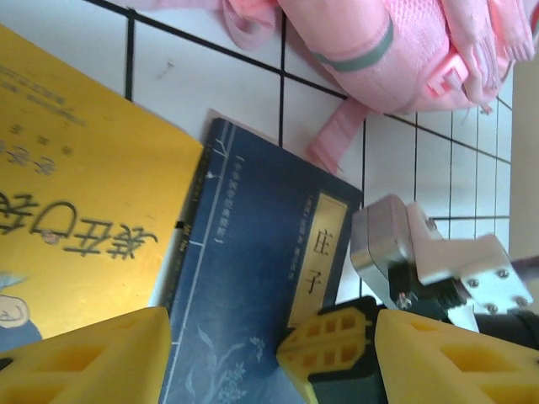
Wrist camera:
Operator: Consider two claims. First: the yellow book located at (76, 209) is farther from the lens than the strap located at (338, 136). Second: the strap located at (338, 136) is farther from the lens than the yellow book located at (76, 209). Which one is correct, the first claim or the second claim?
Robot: The second claim
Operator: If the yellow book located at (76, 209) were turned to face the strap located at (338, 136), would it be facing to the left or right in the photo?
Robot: Right
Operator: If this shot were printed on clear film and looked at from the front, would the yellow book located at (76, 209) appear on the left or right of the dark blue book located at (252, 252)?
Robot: Left
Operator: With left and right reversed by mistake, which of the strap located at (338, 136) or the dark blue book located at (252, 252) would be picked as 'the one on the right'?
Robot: The dark blue book
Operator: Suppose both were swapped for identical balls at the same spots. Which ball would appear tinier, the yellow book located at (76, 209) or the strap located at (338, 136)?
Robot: The strap
